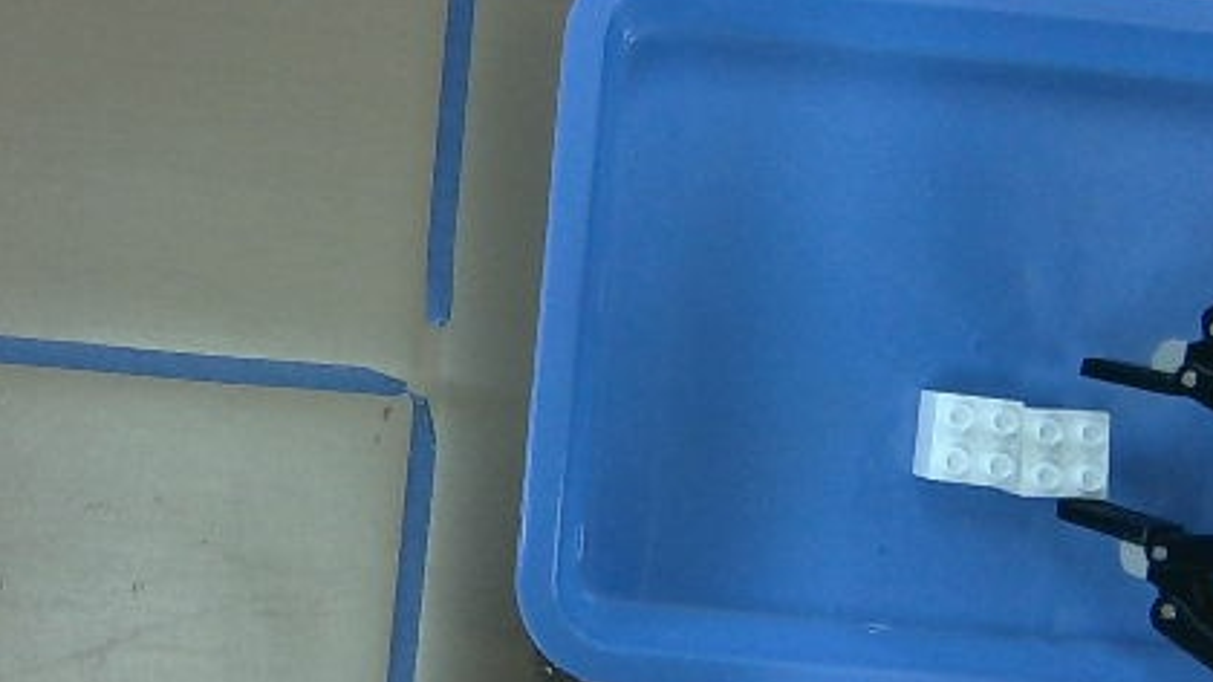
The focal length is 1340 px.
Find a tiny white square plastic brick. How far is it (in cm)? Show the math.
Position in the image: (977, 440)
Endpoints: (917, 434), (1106, 459)
Span in pixels = √((1106 - 917)² + (459 - 434)²) = 191 px
Actual span ≈ 6.9 cm
Depth = focal length × actual span / span in pixels = 1340 × 6.9 / 191 = 48.4 cm
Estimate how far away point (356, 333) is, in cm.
50.5
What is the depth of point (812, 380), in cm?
50.7
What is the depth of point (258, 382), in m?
0.504
